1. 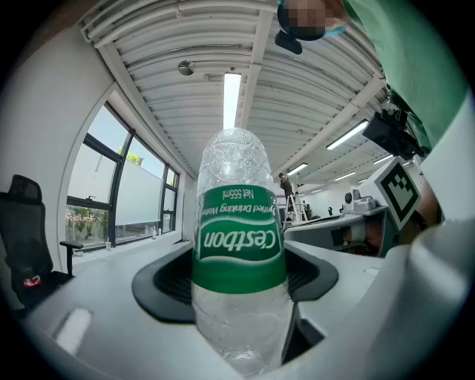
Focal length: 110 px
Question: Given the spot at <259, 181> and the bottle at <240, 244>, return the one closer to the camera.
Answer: The bottle at <240, 244>

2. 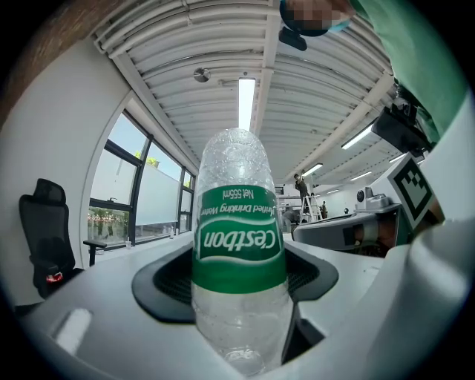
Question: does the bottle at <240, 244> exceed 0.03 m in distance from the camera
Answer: Yes

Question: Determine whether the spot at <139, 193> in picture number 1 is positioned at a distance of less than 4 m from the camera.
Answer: Yes

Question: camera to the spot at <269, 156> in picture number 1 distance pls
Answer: 3.58 m

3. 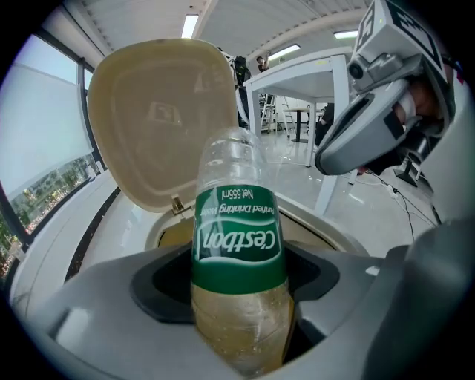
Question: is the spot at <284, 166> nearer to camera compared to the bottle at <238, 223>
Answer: No

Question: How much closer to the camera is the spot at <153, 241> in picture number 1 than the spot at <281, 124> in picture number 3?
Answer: 2.37 m

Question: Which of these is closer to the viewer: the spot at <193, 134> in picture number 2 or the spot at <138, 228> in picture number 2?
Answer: The spot at <138, 228> in picture number 2

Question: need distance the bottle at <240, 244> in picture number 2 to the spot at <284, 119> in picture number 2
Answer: 2.58 m

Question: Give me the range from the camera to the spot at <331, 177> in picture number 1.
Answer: 4.81 m

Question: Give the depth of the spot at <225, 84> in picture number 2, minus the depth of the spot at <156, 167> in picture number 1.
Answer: -1.39 m

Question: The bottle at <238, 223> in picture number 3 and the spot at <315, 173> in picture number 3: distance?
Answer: 1.28 m

